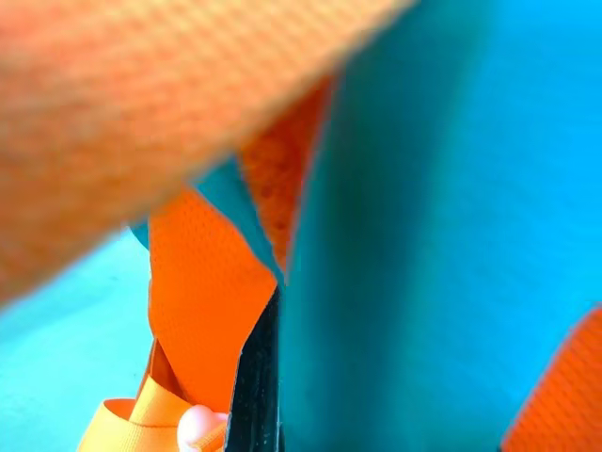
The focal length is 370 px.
pixel (x=400, y=54) depth estimate (mm) ... 57
estimated depth of pixel (x=328, y=41) (mm) ... 56
depth reading for pixel (x=544, y=263) (mm) ... 61
sensor-to-pixel (x=388, y=84) distance (mm) ... 59
